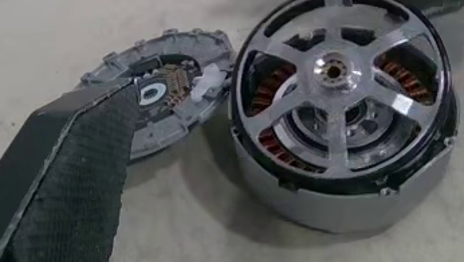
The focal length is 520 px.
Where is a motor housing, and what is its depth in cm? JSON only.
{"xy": [342, 200], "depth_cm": 15.6}
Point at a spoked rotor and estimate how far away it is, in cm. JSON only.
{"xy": [342, 74], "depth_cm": 18.3}
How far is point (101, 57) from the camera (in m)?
0.250
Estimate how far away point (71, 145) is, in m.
0.072
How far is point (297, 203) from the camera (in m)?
0.163
